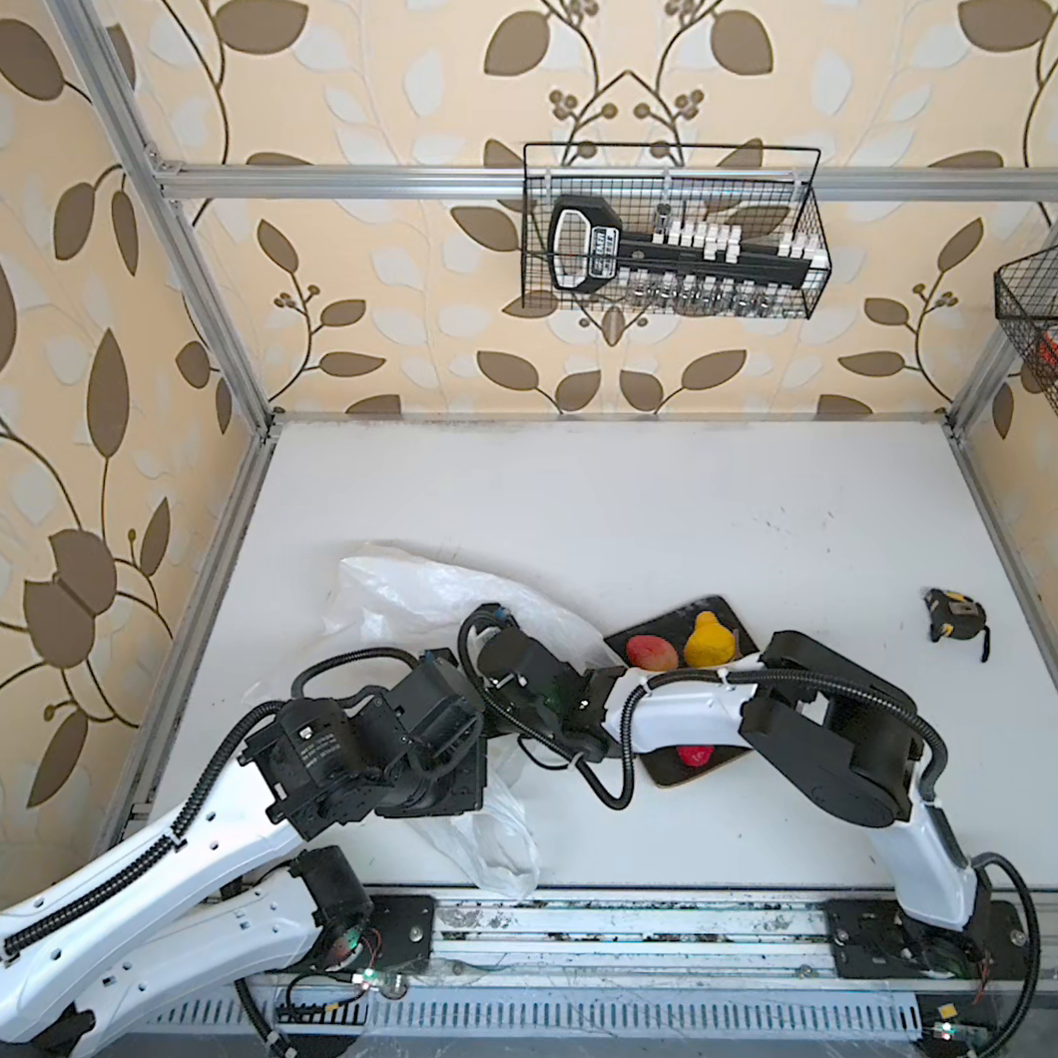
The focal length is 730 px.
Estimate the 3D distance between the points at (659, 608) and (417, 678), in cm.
49.6
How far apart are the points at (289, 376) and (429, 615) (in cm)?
54.8
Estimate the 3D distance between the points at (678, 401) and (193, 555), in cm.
79.2
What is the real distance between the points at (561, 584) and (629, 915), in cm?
43.5
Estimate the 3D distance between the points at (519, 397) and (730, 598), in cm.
49.2
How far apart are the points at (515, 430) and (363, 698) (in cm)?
70.7
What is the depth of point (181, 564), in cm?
104.8
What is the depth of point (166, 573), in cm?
98.7
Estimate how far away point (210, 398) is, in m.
1.151
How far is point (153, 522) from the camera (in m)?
0.977
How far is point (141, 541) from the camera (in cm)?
94.9
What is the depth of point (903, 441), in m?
1.202
